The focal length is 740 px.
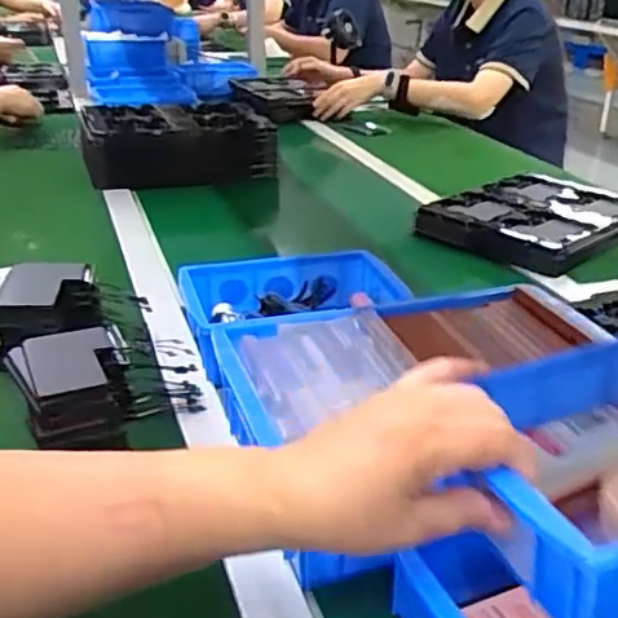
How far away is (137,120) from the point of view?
121.4 centimetres

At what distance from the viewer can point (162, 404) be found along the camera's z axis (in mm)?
582

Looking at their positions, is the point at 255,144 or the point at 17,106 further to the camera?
the point at 17,106

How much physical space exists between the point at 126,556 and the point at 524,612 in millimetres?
226

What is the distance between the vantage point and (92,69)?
6.111 feet

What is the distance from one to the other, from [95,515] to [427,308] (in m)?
0.360

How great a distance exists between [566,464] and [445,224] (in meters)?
0.607

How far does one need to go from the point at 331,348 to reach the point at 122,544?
10.09 inches

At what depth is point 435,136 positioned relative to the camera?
156.4 centimetres

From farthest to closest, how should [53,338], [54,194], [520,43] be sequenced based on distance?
[520,43], [54,194], [53,338]

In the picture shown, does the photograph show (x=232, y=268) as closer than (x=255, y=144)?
Yes

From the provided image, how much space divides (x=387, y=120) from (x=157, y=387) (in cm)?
126.7

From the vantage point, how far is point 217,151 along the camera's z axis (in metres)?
1.203

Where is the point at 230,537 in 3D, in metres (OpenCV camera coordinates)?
(-0.035, 0.102, 0.330)

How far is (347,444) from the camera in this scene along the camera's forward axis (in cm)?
32.3

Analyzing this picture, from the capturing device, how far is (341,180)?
168.7 cm

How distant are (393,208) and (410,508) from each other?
4.692ft

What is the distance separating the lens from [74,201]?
1.056 meters

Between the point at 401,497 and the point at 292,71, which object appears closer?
the point at 401,497

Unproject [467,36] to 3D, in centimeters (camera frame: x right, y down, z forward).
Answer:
(38.8, -66.7, 179.0)

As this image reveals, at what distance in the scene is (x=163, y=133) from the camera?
47.50 inches

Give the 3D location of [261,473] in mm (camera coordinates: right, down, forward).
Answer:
(-21, 74, 332)

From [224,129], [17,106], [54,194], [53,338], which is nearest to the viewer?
[53,338]
